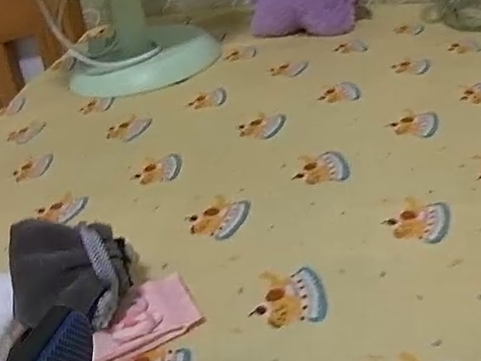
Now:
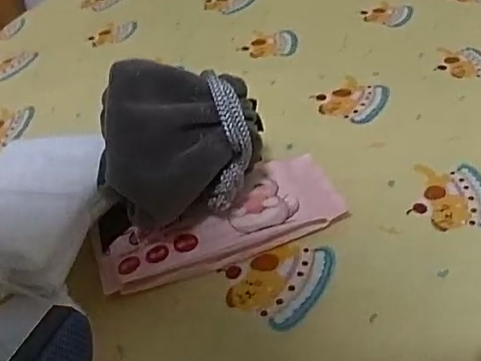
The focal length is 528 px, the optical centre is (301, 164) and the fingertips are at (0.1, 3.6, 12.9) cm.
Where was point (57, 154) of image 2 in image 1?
out of view
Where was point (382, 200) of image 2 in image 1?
[231, 306]
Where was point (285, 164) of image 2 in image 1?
[156, 283]
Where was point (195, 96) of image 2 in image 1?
[72, 245]
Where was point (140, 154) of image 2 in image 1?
[36, 292]
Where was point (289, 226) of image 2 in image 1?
[155, 335]
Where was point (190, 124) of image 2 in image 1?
[70, 266]
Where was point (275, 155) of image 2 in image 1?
[151, 276]
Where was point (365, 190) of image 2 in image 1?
[219, 299]
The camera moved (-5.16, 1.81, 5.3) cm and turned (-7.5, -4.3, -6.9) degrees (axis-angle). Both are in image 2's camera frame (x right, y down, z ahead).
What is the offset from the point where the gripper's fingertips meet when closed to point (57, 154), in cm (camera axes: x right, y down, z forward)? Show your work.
In image 1: out of view, so can't triangulate
Depth ≈ 18.7 cm
Right of the camera ≈ -9.4 cm
Down from the camera ≈ -0.4 cm
From the fingertips = (right, down, depth) − fingertips = (-9.4, -0.4, 18.7) − (0.1, 3.6, 12.9) = (-9.5, -4.0, 5.8) cm
Would the fingertips close on that exact spot? no
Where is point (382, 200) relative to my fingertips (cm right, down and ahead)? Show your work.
In image 1: (231, 306)
Lens distortion: small
Corrected for the turn = (231, 306) rotated by (7.5, 4.3, 6.9) degrees = (260, 227)
Parallax in x = 260 − 382 = -122 px
Pixels from centre = 260 − 301 = -41 px
Depth = (focal length × move right − pixels from centre × move ahead) ÷ parallax = (528 × (-5.16) − (-41) × 5.3) ÷ (-122) = (-2724.48 − (-217.3)) ÷ (-122) = -2507.18 ÷ (-122) = 20.6 cm
Right of the camera = (x − centre x) × depth ÷ focal length = (382 − 301) × 20.6 ÷ 528 = 3.2 cm
Down from the camera = (y − centre y) × depth ÷ focal length = (200 − 164) × 20.6 ÷ 528 = 1.4 cm
From the fingertips = (right, down, depth) − fingertips = (3.2, 1.4, 20.6) − (0.1, 3.6, 12.9) = (3.1, -2.2, 7.7) cm
Would the fingertips close on that exact spot? no
